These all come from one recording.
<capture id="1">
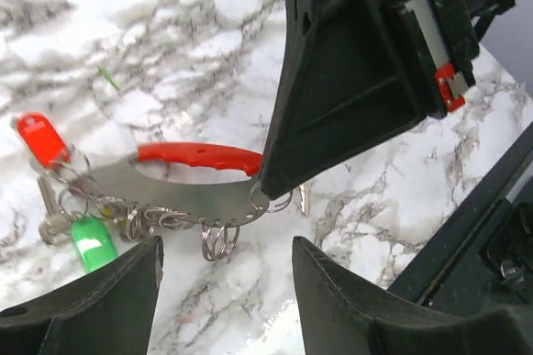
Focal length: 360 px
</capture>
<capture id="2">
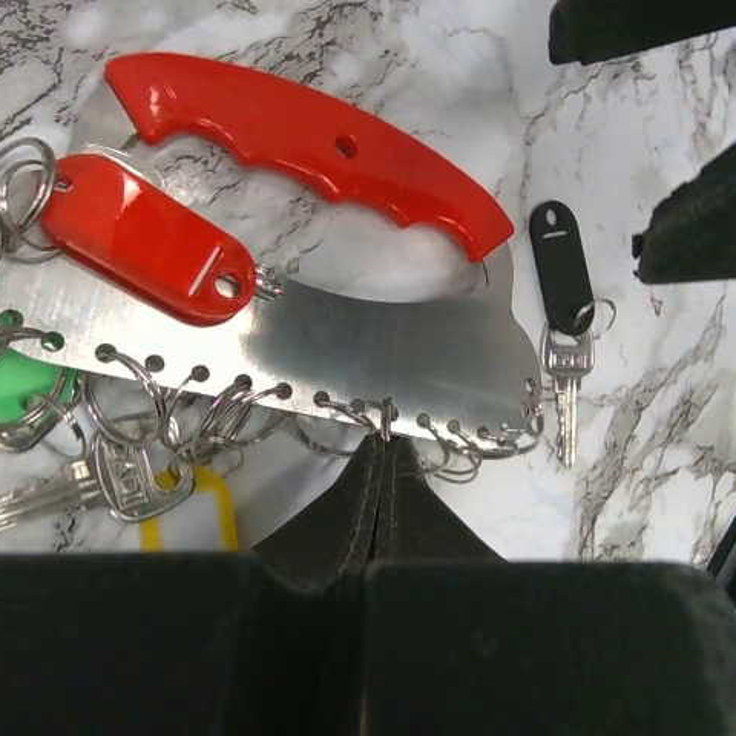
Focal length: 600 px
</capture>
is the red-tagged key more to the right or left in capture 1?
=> left
